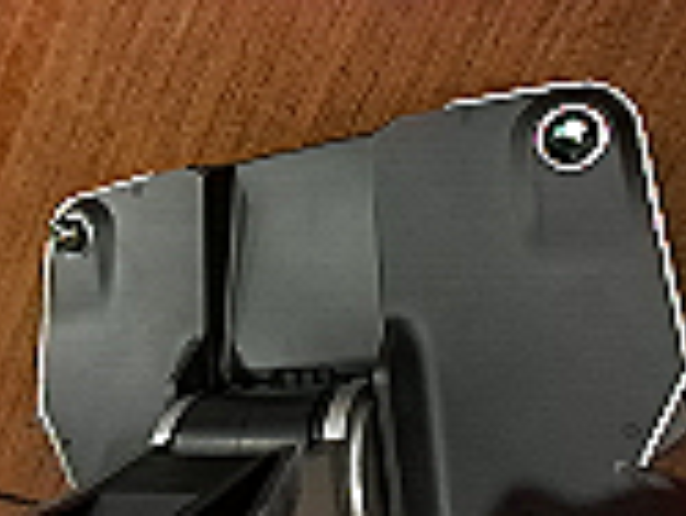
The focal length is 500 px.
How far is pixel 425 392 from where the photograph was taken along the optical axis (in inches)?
15.76

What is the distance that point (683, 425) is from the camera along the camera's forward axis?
1.111 feet

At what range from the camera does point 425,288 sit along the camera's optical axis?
0.415 m

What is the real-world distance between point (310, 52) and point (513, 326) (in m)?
0.571

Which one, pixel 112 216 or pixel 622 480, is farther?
pixel 112 216

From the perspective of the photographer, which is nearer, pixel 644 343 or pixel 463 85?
pixel 644 343

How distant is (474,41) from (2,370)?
1027mm

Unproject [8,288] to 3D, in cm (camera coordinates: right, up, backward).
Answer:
(-63.5, -5.8, -100.0)

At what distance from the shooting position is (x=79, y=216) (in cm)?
58.2

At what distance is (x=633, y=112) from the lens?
0.373 meters

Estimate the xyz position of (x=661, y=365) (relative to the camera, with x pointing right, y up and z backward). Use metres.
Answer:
(0.234, -0.079, -0.347)

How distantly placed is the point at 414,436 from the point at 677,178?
0.466m

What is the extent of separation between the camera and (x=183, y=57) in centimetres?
86.5

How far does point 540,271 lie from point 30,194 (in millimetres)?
967

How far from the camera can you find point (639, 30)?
600 mm

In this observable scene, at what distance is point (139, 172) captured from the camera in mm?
891

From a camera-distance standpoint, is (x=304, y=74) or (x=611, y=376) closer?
(x=611, y=376)

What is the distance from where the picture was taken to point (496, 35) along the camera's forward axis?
669 mm

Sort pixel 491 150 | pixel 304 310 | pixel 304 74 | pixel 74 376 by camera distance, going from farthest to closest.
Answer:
1. pixel 304 74
2. pixel 74 376
3. pixel 304 310
4. pixel 491 150

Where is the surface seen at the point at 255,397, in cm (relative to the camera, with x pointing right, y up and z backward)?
(-7.2, -11.7, -42.1)

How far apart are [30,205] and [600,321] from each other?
39.80 inches

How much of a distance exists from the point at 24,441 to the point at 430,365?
0.906 meters

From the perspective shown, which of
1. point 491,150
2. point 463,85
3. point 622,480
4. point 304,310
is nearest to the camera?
point 622,480
